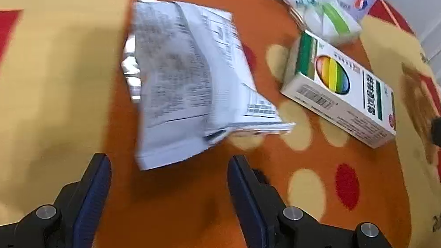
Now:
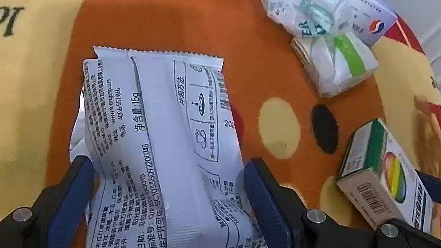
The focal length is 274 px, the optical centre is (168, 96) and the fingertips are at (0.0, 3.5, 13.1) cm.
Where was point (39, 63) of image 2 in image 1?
[105, 13]
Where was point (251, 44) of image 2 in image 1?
[258, 10]
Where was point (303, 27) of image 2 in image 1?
out of view
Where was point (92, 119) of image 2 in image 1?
[144, 34]
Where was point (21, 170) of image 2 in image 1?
[91, 79]
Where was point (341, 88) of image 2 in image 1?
[329, 41]
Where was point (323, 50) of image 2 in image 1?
[313, 14]
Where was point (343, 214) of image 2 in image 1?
[340, 137]
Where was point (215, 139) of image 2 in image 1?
[235, 53]
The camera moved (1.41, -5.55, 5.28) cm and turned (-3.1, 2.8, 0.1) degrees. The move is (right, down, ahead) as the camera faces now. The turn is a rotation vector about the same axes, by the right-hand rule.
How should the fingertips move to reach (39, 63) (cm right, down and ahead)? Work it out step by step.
Same point in image 1: (105, 13)
Lens distortion: noticeable, but triangulation still works here
Without the rotation = (105, 13) rotated by (3.1, -2.8, -0.1) degrees = (89, -5)
Disparity in y = -5 - 63 = -68 px
Pixels from centre = -5 - 96 = -101 px
Depth = (focal length * move down - pixels from centre * move ahead) / disparity = (274 * (-5.55) - (-101) * 5.28) / (-68) = (-1520.7 - (-533.28)) / (-68) = -987.42 / (-68) = 14.5 cm
Right of the camera ~ -7.5 cm
Down from the camera ~ -1.9 cm
From the fingertips = (right, down, depth) - fingertips = (-7.5, -1.9, 14.5) - (0.0, 3.5, 13.1) = (-7.5, -5.4, 1.4) cm
Is that point where the fingertips would close? no
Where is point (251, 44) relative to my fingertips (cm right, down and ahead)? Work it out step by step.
Same point in image 1: (258, 10)
Lens distortion: too large to triangulate
Depth by eye ~ 17.8 cm
Right of the camera ~ 5.6 cm
Down from the camera ~ -3.6 cm
From the fingertips = (right, down, depth) - fingertips = (5.6, -3.6, 17.8) - (0.0, 3.5, 13.1) = (5.6, -7.1, 4.7) cm
Is that point where the fingertips would close? no
